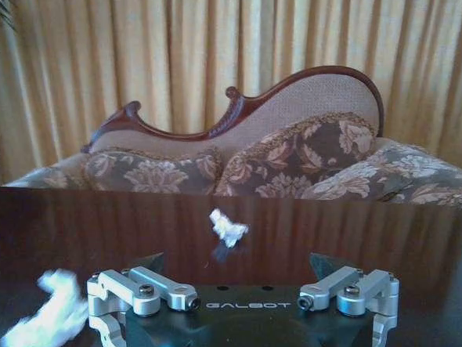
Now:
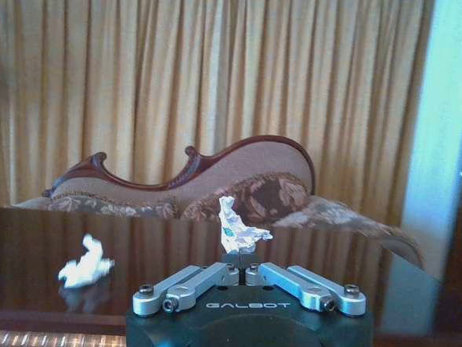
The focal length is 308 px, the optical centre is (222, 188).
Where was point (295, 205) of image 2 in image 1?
[359, 153]
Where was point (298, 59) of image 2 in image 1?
out of view
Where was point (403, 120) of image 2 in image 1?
out of view
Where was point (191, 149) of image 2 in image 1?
[232, 90]
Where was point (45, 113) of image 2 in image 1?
[76, 61]
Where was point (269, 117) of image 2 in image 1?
[326, 42]
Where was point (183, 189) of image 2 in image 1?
[226, 137]
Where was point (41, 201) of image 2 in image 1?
[79, 159]
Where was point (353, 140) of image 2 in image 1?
[434, 63]
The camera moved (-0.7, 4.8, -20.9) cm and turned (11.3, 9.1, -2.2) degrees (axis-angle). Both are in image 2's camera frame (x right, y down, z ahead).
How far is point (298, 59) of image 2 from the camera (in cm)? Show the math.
Match in image 1: out of view, so can't triangulate
Estimated depth ≈ 243.2 cm
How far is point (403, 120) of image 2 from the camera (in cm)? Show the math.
Match in image 1: out of view, so can't triangulate
Estimated depth ≈ 251.3 cm
